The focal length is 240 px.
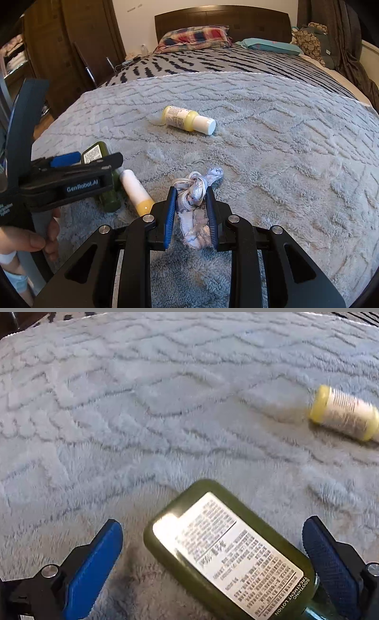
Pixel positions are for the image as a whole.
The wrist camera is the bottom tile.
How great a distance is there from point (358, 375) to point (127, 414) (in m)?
0.248

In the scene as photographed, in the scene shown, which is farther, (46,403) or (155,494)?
(46,403)

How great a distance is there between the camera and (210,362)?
239 millimetres

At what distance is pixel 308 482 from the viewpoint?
5.74 inches

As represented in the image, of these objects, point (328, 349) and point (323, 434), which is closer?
point (323, 434)

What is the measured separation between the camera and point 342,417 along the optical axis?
0.150 m

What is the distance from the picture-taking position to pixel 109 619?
10.7 cm

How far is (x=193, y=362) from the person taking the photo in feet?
0.790

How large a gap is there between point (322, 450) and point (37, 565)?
0.699ft

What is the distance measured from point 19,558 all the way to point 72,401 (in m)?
0.154

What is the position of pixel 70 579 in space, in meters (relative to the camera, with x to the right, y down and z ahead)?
(-0.044, 0.041, 0.073)

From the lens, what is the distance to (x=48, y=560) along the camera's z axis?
0.413 feet

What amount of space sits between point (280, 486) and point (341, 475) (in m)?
0.048

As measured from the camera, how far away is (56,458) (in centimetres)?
17.3

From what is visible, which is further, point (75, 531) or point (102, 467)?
point (102, 467)

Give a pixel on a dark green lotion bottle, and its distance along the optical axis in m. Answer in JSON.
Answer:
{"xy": [233, 564], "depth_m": 0.096}

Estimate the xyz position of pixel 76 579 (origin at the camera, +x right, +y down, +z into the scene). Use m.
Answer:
(-0.041, 0.041, 0.074)

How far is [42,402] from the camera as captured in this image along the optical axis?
0.221 metres
